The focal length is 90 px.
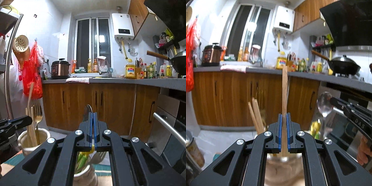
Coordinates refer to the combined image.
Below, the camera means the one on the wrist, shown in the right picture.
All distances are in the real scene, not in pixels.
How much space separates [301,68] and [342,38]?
2.509 feet

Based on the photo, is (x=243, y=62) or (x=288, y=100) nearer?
(x=288, y=100)

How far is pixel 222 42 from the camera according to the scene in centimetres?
116.5

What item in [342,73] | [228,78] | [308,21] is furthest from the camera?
[308,21]

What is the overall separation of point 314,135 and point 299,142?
152 mm

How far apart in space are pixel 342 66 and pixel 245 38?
5.143ft

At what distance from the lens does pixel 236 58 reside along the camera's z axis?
130.7 centimetres

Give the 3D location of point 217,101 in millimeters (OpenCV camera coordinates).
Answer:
(-671, 88, 803)

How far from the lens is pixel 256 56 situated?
1.24m

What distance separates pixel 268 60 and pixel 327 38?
1002mm

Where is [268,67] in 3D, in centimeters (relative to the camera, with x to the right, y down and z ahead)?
(-16.4, -39.1, 133.3)

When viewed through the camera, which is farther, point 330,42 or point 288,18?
point 288,18

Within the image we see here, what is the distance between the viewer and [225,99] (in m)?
0.83

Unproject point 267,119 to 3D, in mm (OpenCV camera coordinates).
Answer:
(-147, 332, 1083)

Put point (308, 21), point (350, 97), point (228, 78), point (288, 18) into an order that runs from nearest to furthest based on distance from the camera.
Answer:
1. point (350, 97)
2. point (228, 78)
3. point (308, 21)
4. point (288, 18)

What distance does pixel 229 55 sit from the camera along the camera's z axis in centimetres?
125.9

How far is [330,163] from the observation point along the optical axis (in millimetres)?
41

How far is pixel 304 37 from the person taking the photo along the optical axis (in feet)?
4.22

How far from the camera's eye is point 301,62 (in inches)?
51.66

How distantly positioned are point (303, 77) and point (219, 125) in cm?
110.0

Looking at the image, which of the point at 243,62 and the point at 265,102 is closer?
the point at 265,102

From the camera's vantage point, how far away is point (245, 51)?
1.34 meters

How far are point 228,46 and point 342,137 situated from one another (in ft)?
6.25
